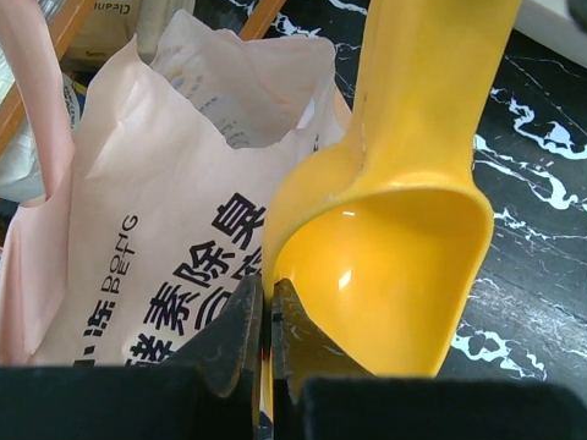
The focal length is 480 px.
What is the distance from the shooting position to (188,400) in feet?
0.11

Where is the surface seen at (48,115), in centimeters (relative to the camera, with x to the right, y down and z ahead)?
(-7.1, -3.0, 13.4)

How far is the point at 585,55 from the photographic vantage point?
0.35 meters

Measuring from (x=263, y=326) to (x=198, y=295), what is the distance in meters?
0.12

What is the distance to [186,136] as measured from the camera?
0.604ft

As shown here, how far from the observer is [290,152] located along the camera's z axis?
0.670 feet

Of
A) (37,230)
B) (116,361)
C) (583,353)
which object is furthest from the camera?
(583,353)

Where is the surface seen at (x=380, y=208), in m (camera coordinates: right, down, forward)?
(0.026, -0.003, 0.142)

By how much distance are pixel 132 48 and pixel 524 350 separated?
334 mm

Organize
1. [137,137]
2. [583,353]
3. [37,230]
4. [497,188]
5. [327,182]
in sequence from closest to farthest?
[327,182] < [37,230] < [137,137] < [583,353] < [497,188]

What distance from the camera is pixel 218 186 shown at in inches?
7.91

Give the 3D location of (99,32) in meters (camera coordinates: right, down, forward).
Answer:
(-0.168, -0.163, 0.406)

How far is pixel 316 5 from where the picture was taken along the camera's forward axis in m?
0.45

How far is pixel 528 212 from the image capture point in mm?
373

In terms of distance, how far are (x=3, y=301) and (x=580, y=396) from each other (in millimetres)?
368

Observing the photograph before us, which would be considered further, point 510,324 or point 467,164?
point 510,324

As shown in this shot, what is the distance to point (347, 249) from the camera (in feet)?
0.51

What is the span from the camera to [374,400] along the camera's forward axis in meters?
0.03

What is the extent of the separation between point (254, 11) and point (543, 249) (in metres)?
0.32

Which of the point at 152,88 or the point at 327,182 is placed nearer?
the point at 327,182

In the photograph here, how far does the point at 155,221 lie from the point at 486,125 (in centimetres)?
30.2

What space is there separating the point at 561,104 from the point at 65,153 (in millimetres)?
377

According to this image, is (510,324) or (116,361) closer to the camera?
(116,361)
